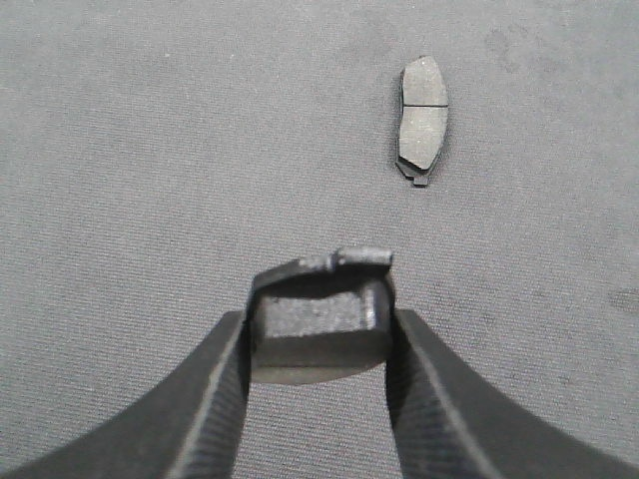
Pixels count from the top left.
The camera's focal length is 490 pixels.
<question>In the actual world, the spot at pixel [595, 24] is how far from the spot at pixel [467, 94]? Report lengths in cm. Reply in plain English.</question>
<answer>distance from the spot at pixel [595, 24] to the spot at pixel [467, 94] is roughly 13.0 centimeters</answer>
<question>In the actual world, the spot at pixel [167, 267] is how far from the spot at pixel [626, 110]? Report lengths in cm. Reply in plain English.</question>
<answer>distance from the spot at pixel [167, 267] to the spot at pixel [626, 110] is roughly 35.7 centimeters</answer>
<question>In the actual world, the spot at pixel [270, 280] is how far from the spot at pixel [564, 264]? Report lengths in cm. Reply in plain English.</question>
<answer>distance from the spot at pixel [270, 280] to the spot at pixel [564, 264] is roughly 27.5 centimeters</answer>
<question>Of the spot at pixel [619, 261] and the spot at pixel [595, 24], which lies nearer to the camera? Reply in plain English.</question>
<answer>Of the spot at pixel [619, 261] and the spot at pixel [595, 24], the one in front from the camera's view is the spot at pixel [619, 261].</answer>
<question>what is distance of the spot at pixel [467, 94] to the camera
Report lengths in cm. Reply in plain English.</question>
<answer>Along the camera's viewing axis, the spot at pixel [467, 94] is 38.6 centimeters out.</answer>
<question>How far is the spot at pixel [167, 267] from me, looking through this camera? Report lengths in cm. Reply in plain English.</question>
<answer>The spot at pixel [167, 267] has a depth from the camera of 33.8 centimeters.</answer>
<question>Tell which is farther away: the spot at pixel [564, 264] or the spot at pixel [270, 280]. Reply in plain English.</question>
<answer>Of the spot at pixel [564, 264] and the spot at pixel [270, 280], the camera is farther from the spot at pixel [564, 264].</answer>
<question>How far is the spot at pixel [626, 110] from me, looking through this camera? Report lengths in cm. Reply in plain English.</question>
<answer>The spot at pixel [626, 110] lies at roughly 37.3 centimeters from the camera.</answer>
